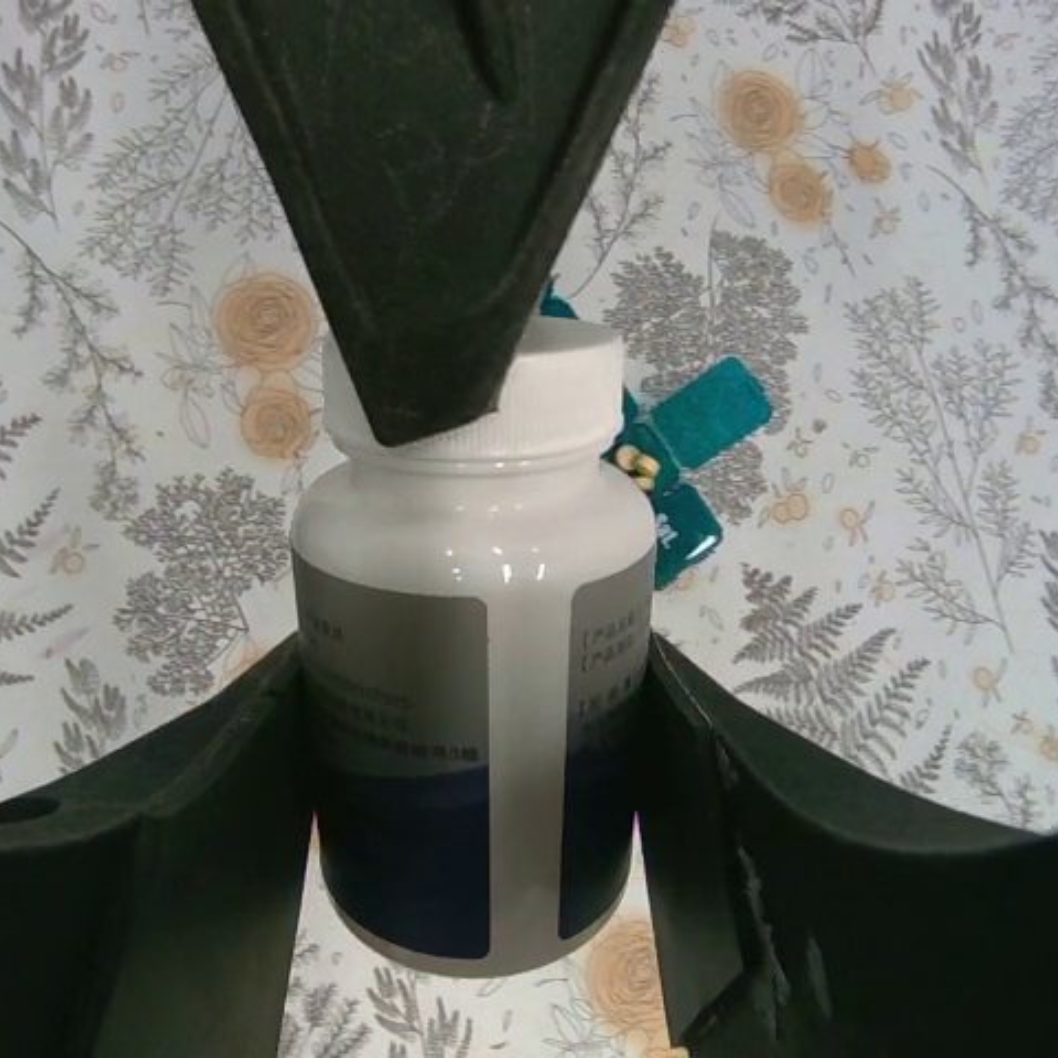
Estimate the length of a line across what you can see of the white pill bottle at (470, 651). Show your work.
Real size ≈ 4.6 cm
Opposite edges: (305, 666), (647, 635)
Apparent size = √((647 - 305)² + (666 - 635)²) = 343 px
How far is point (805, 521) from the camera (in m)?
0.360
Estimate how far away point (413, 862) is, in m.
0.116
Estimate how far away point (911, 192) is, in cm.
38.9
